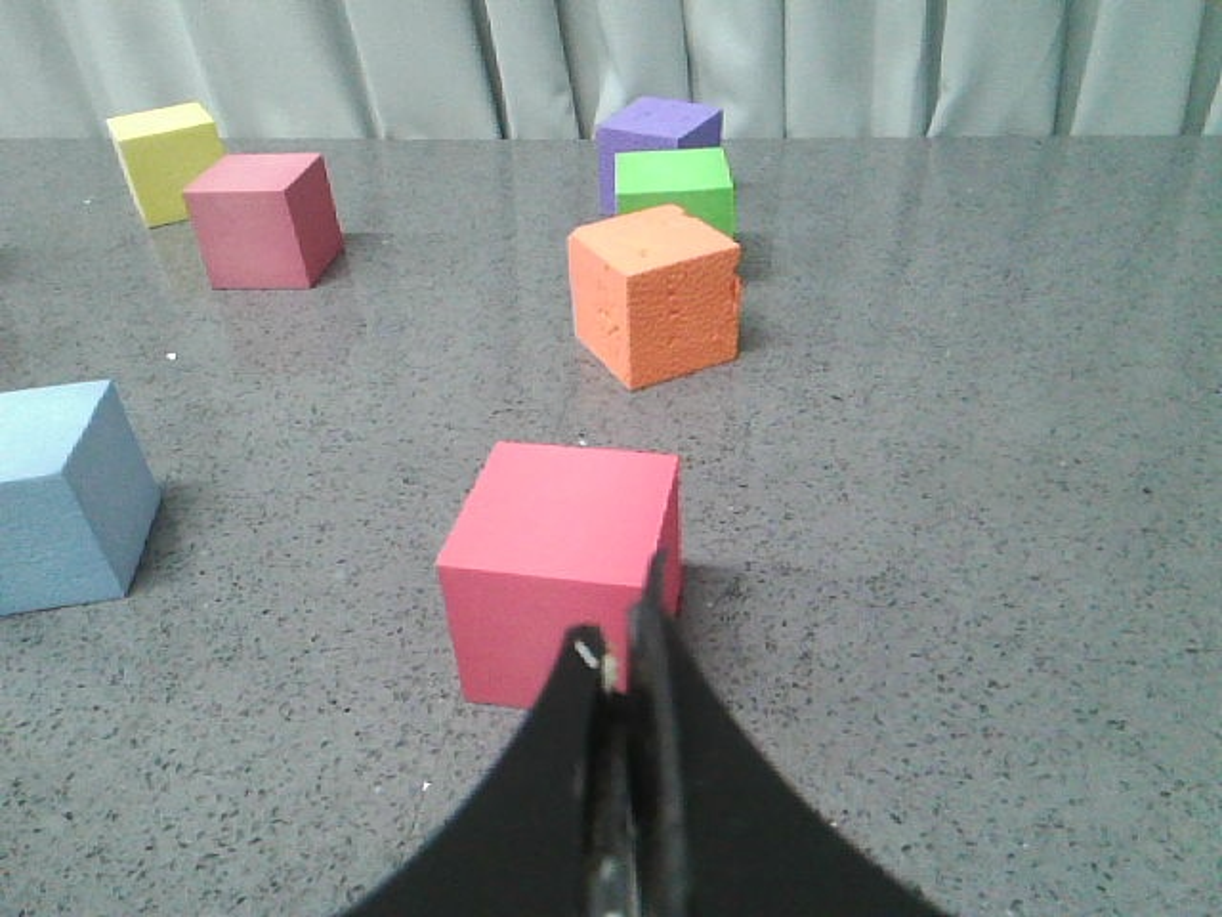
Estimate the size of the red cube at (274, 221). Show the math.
Real size ≈ 8.1 cm
Endpoints: (193, 225), (336, 218)
Apparent size = sqrt((336 - 193)^2 + (225 - 218)^2) = 143 px
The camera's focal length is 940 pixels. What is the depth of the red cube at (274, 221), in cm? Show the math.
Distance from the camera = focal length * real size / apparent size = 940 * 8.1 / 143 = 53.2 cm
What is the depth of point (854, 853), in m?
0.068
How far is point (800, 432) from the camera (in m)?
0.410
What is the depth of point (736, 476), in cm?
38.8
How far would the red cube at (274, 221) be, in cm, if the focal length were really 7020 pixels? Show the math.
Distance from the camera = focal length * real size / apparent size = 7020 * 8.1 / 143 = 397.6 cm
